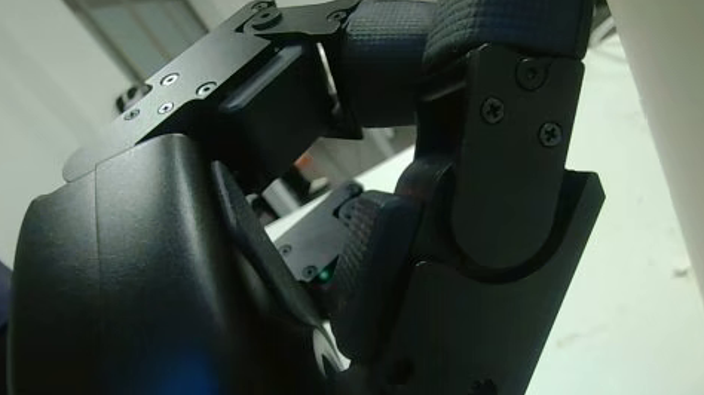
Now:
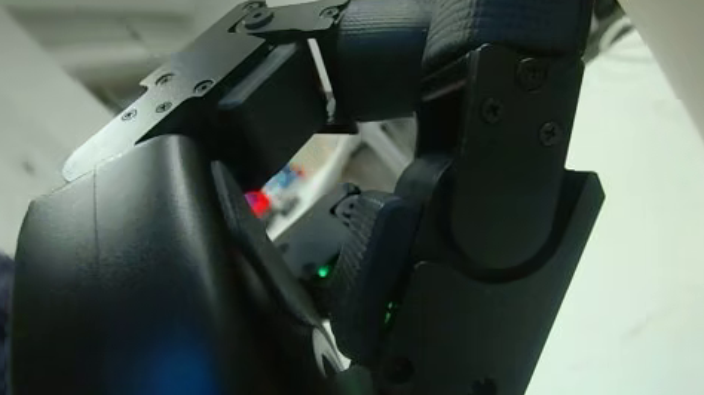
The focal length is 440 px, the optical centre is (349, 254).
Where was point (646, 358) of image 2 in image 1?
[571, 370]
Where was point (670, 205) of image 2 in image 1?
[624, 221]
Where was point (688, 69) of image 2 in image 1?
[667, 102]
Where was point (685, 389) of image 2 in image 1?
out of view
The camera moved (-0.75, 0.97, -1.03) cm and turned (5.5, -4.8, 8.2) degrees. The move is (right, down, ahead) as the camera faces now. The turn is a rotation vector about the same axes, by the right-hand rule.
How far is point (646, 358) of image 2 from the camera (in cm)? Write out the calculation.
Same point in image 1: (571, 370)
Lens distortion: small
Corrected for the turn = (571, 370) rotated by (-5.5, 4.8, -8.2) degrees = (645, 385)
Shift in y = 385 - 358 = 27 px
Pixels from centre = 385 - 254 = 131 px
Depth = (focal length · move down - pixels from centre · move ahead) / shift = (440 · 0.97 - 131 · (-1.03)) / 27 = (426.8 - (-134.93)) / 27 = 561.73 / 27 = 20.8 cm
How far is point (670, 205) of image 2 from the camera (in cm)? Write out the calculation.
Same point in image 1: (624, 221)
Lens distortion: small
Corrected for the turn = (624, 221) rotated by (-5.5, 4.8, -8.2) degrees = (671, 219)
Shift in y = 219 - 205 = 14 px
Pixels from centre = 219 - 254 = -35 px
Depth = (focal length · move down - pixels from centre · move ahead) / shift = (440 · 0.97 - (-35) · (-1.03)) / 14 = (426.8 - 36.05) / 14 = 390.75 / 14 = 27.9 cm
